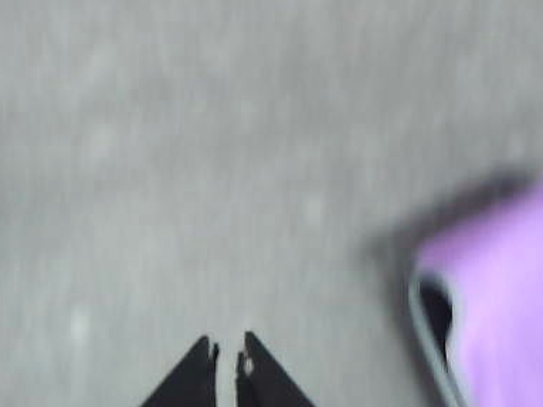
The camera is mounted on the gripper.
Which one is closer up, the surface at 206,267 or the surface at 455,61?
Options: the surface at 206,267 | the surface at 455,61
Answer:
the surface at 206,267
Estimate the distance between the camera and the surface at 284,355.
Options: 109.2 centimeters | 58.3 centimeters | 31.2 centimeters
Answer:
31.2 centimeters
If I'm looking through this camera, how far away is the surface at 104,124?
Options: 14.0 centimeters | 30.4 centimeters
Answer:
30.4 centimeters
At what distance from the camera does the surface at 31,328 appear?
Options: 27.7 centimeters | 58.2 centimeters
Answer:
27.7 centimeters
Depth to the surface at 199,311, please.
Options: 30.2 centimeters | 15.9 centimeters
Answer:
30.2 centimeters
What depth would a depth sensor at the camera report for the surface at 170,321?
Options: 13.5 centimeters | 29.7 centimeters | 20.0 centimeters
Answer:
29.7 centimeters
